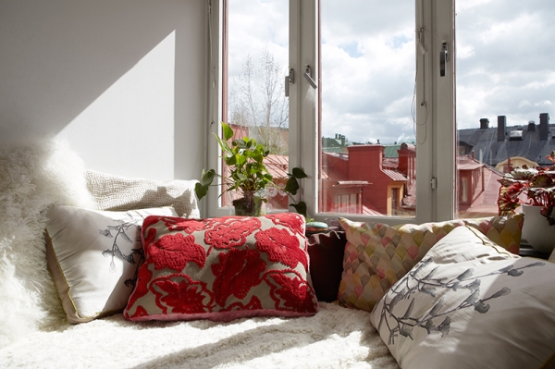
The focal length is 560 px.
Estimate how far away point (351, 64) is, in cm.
213.8
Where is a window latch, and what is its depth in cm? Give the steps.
Position in the image: (443, 58)
Edges: (441, 76), (444, 42)
Size in pixels = sqrt((444 - 441)^2 + (76 - 42)^2) = 34 px
Real size ≈ 11.5 cm
Distance from the camera = focal length * real size / size in pixels = 560 * 11.5 / 34 = 189.4 cm
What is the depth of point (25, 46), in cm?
181.8
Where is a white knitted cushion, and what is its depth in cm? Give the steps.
Position in the image: (142, 193)
Edges: (87, 186), (196, 200)
Size in pixels = sqrt((196 - 87)^2 + (200 - 186)^2) = 110 px
Real size ≈ 38.9 cm
Distance from the camera = focal length * real size / size in pixels = 560 * 38.9 / 110 = 198.0 cm
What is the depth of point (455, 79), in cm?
189.0
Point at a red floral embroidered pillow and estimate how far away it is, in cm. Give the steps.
Position in the image: (222, 268)
Edges: (139, 274), (307, 263)
Size in pixels = sqrt((307 - 139)^2 + (274 - 263)^2) = 168 px
Real size ≈ 50.6 cm
Distance from the camera = focal length * real size / size in pixels = 560 * 50.6 / 168 = 168.7 cm
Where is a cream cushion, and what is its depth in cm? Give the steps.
Position in the image: (94, 257)
Edges: (75, 322), (108, 212)
Size in pixels = sqrt((108 - 75)^2 + (322 - 212)^2) = 115 px
Real size ≈ 34.7 cm
Distance from the camera = focal length * real size / size in pixels = 560 * 34.7 / 115 = 169.0 cm
